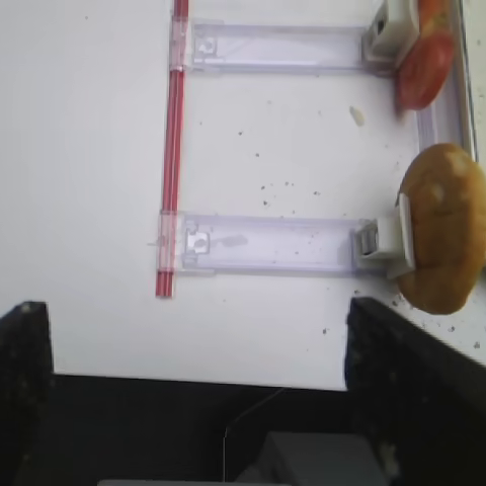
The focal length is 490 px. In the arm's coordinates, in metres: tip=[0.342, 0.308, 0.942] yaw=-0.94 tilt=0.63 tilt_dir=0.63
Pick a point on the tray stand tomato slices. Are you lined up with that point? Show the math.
Tray stand tomato slices: at (425, 67)
Spot straight below the gripper: (194, 344)
Offset right in the image ≈ 0.135 m
Offset up in the image ≈ 0.155 m
Image right, in the arm's axes = (cos(yaw), sin(yaw)) = (cos(-0.94), sin(-0.94)) = (0.590, -0.808)
Image up, in the arm's axes = (-sin(yaw), cos(yaw)) = (0.808, 0.590)
Move = offset right × image right + offset up × image up = 0.135 × (0.590, -0.808) + 0.155 × (0.808, 0.590) = (0.205, -0.018) m
Goal = tip + move = (0.342, 0.308) + (0.205, -0.018) = (0.547, 0.290) m
Length of the move = √(0.205² + (-0.018)²) = 0.206 m
Lined up (within 0.02 m)? 0.206 ≥ 0.02, so no
